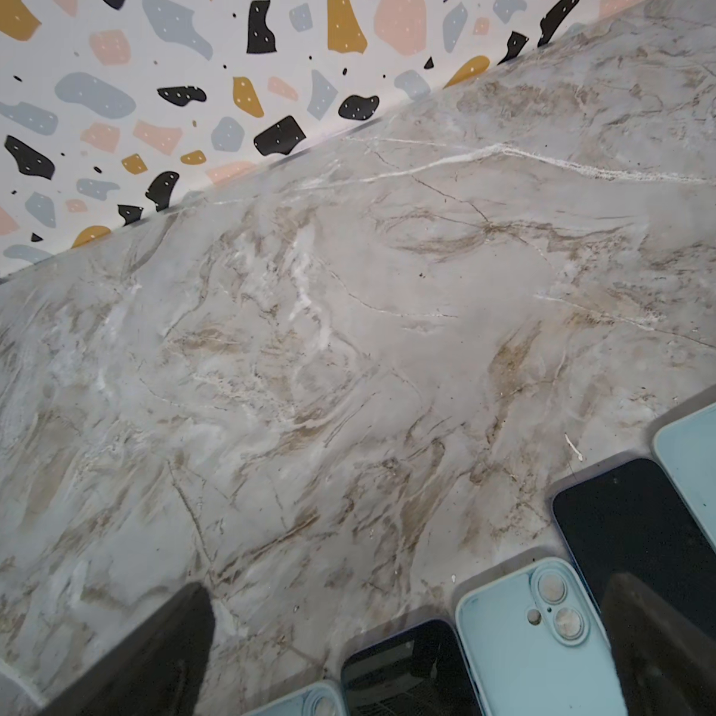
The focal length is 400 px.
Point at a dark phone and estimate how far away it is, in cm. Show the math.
Position in the image: (408, 677)
Opposite edges: (342, 667), (466, 667)
Span in pixels = 466 − 342 = 124 px
True span ≈ 7.1 cm
Depth = focal length × true span ÷ span in pixels = 400 × 7.1 ÷ 124 = 22.9 cm
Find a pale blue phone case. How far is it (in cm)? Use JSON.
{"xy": [312, 694], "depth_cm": 23.5}
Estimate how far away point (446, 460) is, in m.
0.280
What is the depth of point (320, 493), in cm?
28.8
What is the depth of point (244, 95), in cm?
43.3
